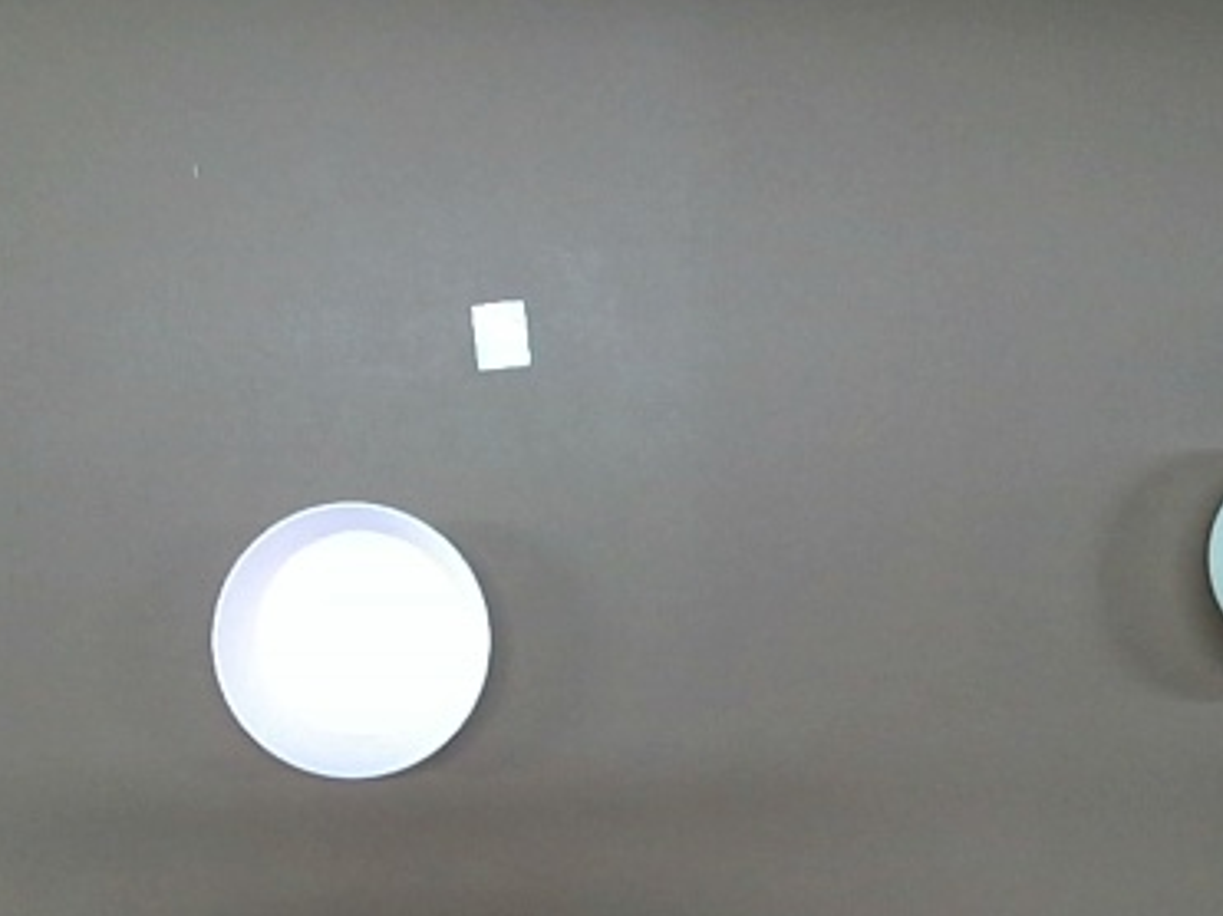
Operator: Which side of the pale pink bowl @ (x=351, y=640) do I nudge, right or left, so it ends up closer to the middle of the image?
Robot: left
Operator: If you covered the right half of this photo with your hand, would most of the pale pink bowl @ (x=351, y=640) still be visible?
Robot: yes
